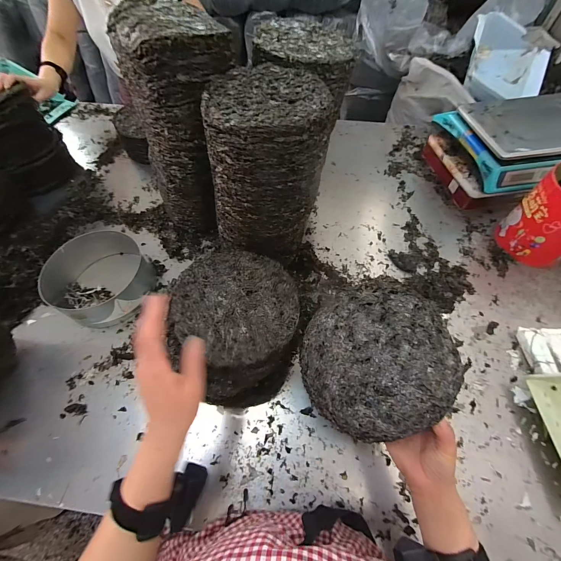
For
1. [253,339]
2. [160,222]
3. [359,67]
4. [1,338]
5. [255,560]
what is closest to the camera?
[255,560]

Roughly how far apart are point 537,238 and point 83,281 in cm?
106.9

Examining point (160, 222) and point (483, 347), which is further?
point (160, 222)

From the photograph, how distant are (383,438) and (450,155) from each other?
2.704 ft

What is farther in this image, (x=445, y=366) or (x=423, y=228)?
(x=423, y=228)

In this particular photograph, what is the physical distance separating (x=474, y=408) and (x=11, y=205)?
3.888 ft

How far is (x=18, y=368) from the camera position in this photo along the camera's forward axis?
54.6cm

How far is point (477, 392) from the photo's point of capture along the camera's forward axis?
0.53 meters

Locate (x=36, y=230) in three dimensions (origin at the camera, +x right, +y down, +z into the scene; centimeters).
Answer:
(-63.2, -13.0, 70.8)

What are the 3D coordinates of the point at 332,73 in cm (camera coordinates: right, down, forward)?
(9.2, -36.5, 48.2)

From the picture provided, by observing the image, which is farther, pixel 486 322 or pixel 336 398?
pixel 486 322

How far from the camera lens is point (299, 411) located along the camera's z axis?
51.4cm

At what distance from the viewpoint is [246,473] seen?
46.9 cm

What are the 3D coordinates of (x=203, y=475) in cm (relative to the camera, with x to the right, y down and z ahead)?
(-9.9, 24.9, 34.9)

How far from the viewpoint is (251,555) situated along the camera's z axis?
0.762 feet

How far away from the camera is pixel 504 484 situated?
0.46 m

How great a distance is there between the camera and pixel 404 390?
33.8 centimetres

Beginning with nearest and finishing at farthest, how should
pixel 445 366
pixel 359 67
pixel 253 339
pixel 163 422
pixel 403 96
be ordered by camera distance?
pixel 163 422, pixel 445 366, pixel 253 339, pixel 403 96, pixel 359 67

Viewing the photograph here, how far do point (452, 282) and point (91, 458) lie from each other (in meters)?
0.82

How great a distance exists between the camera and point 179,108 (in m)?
0.47

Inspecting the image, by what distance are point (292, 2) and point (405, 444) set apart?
174.0 centimetres

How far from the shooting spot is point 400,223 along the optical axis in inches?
29.65

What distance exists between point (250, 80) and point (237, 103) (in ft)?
0.25
